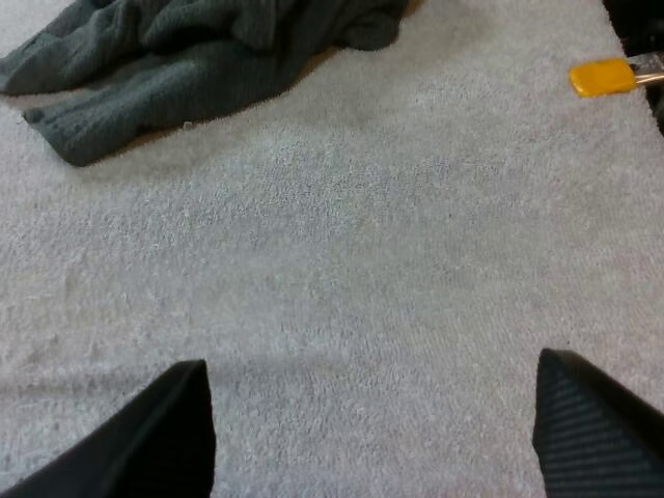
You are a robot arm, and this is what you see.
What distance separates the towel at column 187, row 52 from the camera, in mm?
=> ~426 millimetres.
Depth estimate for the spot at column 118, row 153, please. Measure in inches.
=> ~16.4 inches.
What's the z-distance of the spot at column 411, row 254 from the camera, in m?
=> ~0.333 metres.
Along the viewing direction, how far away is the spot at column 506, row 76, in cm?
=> ~40.0 centimetres.
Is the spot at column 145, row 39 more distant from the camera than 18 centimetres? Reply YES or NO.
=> YES.
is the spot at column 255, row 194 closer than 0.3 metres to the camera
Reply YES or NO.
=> NO.
